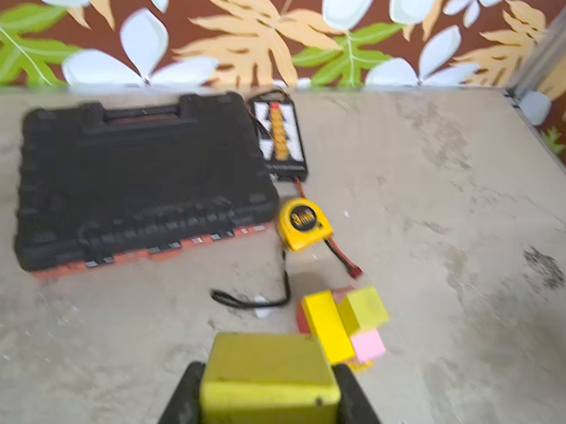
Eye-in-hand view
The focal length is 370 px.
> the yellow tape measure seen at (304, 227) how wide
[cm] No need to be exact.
6 centimeters
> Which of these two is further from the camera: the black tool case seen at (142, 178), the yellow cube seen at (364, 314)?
the black tool case
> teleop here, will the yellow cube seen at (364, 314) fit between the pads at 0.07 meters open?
yep
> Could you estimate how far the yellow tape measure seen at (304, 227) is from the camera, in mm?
443 millimeters
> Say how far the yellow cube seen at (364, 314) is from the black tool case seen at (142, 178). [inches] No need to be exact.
10 inches
